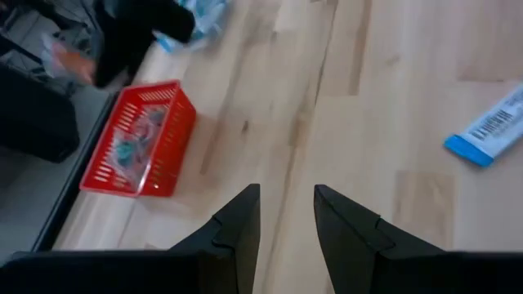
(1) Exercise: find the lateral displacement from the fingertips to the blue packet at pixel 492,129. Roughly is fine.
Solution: 17 centimetres to the right
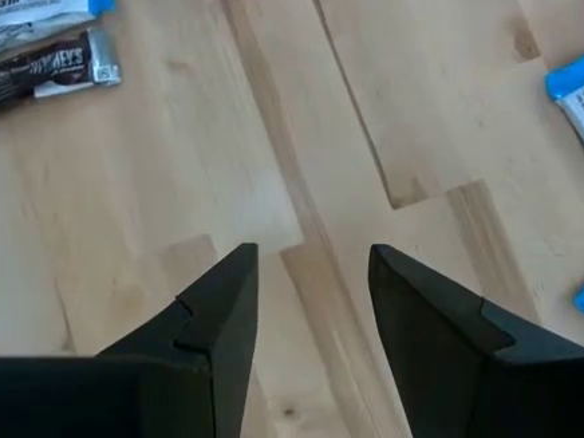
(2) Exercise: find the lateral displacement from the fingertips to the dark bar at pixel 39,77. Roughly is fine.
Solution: 14 centimetres to the left
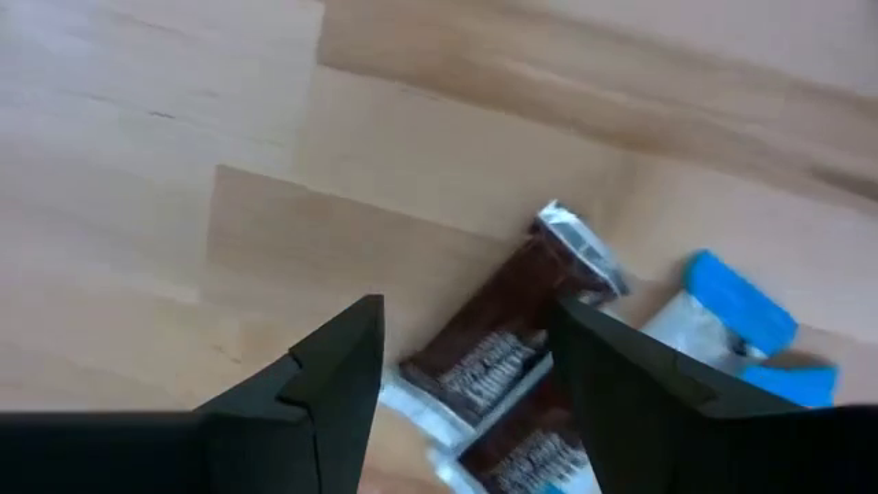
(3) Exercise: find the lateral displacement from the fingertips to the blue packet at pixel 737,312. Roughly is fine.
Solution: 7 centimetres to the right
